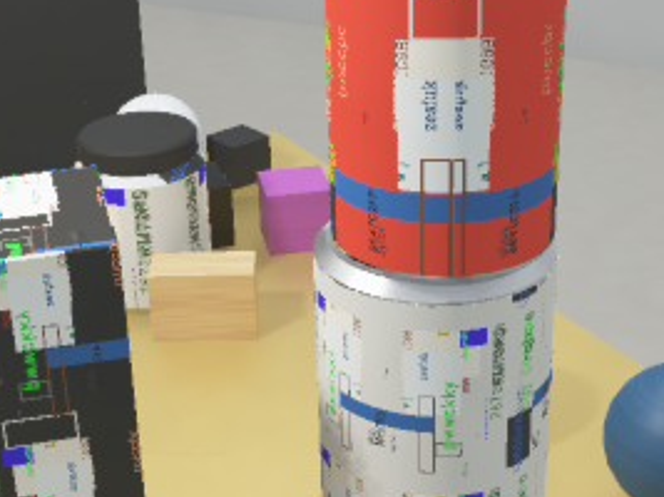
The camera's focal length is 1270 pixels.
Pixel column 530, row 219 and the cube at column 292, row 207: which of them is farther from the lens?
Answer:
The cube at column 292, row 207.
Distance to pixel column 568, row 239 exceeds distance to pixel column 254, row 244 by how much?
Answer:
2.050m.
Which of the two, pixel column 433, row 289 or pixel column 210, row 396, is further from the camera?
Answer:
Pixel column 210, row 396.
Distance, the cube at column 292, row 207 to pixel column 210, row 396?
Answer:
0.170m.
